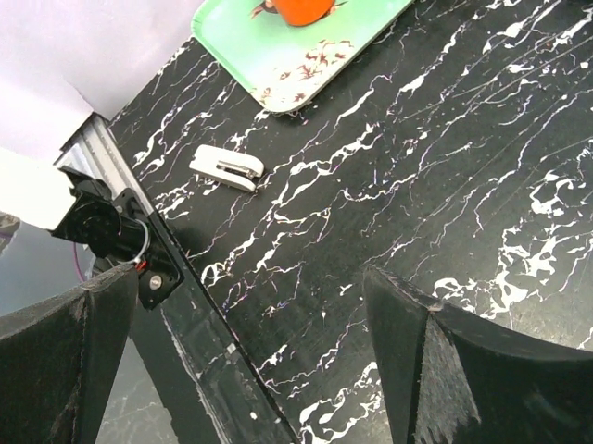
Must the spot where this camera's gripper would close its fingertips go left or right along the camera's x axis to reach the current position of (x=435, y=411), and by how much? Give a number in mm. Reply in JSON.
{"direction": "right", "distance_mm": 48}

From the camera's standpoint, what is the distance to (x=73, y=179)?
17.14 inches

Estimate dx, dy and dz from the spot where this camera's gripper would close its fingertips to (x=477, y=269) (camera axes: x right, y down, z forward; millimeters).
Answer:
(183, 25, 229)

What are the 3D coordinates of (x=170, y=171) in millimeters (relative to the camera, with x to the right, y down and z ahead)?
(-188, -75, 586)

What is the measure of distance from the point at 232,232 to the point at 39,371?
424 millimetres

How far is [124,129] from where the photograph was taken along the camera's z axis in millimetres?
665

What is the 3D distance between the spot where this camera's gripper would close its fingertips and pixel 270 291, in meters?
0.31

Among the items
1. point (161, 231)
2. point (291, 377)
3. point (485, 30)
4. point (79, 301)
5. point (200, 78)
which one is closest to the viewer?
point (79, 301)

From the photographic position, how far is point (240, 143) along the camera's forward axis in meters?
0.55

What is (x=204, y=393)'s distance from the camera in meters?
0.45

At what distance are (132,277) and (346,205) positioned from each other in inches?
13.11

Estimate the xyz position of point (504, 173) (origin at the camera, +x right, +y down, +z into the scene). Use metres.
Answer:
(0.198, -0.046, 0.396)

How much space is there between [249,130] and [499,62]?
301mm

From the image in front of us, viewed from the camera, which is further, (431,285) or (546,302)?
(431,285)

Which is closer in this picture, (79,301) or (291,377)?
(79,301)

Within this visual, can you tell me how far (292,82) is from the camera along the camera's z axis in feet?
1.76

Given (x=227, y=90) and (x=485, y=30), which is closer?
(x=485, y=30)

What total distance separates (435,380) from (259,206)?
0.42 metres

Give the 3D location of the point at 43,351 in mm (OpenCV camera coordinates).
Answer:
(-55, 28, 83)

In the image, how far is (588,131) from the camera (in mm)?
378

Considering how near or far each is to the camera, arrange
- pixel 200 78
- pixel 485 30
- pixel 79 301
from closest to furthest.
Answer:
pixel 79 301
pixel 485 30
pixel 200 78

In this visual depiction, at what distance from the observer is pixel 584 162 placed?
371 millimetres

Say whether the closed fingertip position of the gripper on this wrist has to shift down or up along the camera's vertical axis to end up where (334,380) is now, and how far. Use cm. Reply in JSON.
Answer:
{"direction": "down", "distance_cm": 13.7}

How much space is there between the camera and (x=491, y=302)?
1.195 feet

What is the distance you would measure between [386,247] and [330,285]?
71 mm

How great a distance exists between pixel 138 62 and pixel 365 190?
0.50 m

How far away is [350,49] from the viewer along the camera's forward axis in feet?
1.68
